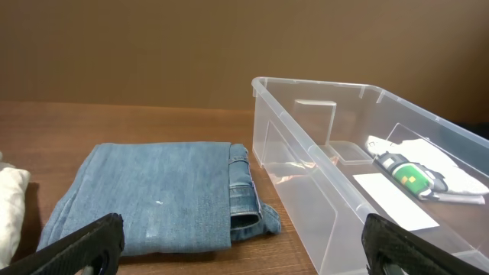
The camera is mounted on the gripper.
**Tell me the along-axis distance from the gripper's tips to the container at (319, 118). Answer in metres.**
0.391 metres

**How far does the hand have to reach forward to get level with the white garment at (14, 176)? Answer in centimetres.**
17.4 centimetres

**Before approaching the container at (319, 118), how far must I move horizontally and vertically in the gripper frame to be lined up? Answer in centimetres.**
Right: 14.8 centimetres and down: 10.9 centimetres

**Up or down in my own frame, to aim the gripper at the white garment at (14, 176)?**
Down

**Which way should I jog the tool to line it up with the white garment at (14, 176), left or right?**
Left

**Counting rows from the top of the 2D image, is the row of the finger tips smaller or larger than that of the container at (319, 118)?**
Larger

